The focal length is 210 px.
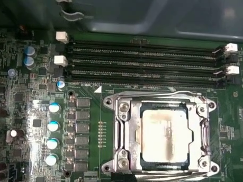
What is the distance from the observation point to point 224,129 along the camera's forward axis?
19.5 cm

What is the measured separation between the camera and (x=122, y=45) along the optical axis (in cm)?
19.2

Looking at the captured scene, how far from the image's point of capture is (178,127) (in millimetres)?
180

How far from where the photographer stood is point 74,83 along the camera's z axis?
0.594 ft

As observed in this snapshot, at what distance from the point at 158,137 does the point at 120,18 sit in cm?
10.6

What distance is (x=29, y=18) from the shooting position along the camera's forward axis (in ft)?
0.566

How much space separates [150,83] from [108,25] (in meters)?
0.064

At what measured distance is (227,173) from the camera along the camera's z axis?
18.7 centimetres

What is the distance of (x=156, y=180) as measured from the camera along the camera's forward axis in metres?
0.174

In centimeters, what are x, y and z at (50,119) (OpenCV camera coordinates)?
(-6.0, 2.4, 17.2)

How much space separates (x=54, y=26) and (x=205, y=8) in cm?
12.5

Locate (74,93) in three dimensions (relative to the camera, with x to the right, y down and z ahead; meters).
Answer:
(-0.040, 0.002, 0.180)

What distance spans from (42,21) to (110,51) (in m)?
0.064

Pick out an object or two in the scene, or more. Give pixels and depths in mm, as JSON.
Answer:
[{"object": "cpu", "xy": [163, 134], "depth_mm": 177}]

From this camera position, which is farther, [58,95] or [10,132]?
[58,95]

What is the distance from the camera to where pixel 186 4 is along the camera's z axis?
15.8 centimetres

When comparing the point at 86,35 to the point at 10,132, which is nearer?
the point at 10,132

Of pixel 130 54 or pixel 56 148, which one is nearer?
pixel 56 148
